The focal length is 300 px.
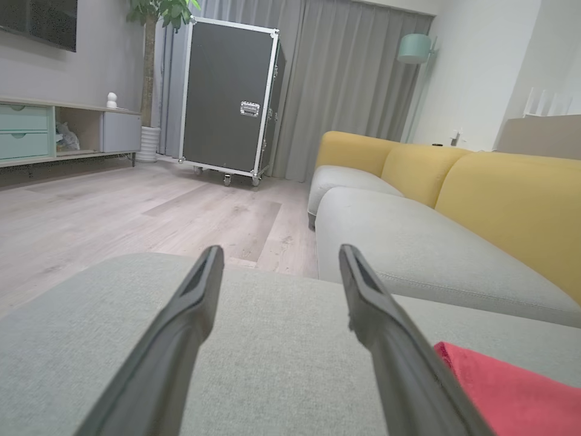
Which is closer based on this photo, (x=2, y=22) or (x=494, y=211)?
(x=494, y=211)

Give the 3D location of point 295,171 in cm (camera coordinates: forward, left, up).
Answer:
(371.9, -5.1, 57.4)

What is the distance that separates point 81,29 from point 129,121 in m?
0.75

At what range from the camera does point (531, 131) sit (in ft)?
4.94

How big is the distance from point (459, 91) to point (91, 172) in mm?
2955

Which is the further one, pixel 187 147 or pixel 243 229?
pixel 187 147

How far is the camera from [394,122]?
11.687 ft

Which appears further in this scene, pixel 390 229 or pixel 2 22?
pixel 2 22

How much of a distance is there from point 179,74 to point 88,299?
3.65m

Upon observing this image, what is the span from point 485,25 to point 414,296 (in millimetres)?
2424

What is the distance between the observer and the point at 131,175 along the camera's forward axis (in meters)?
2.38

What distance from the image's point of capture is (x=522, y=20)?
67.37 inches

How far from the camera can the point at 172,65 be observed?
337.1cm

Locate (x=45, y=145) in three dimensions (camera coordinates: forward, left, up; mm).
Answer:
(1726, 1499, 445)

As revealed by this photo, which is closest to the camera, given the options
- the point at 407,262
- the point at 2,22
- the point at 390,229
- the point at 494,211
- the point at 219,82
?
the point at 407,262

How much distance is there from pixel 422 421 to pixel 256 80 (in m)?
2.68

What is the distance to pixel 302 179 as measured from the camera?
3734 mm

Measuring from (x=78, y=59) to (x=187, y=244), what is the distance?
2.04 m

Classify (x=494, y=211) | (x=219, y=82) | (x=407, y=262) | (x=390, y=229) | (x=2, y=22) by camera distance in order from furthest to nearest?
1. (x=219, y=82)
2. (x=2, y=22)
3. (x=494, y=211)
4. (x=390, y=229)
5. (x=407, y=262)

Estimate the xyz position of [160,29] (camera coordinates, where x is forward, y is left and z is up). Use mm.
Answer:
(3121, 1381, 2003)

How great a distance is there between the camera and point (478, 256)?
795 mm

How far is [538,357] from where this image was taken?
0.35 meters

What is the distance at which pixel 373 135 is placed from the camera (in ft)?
11.81
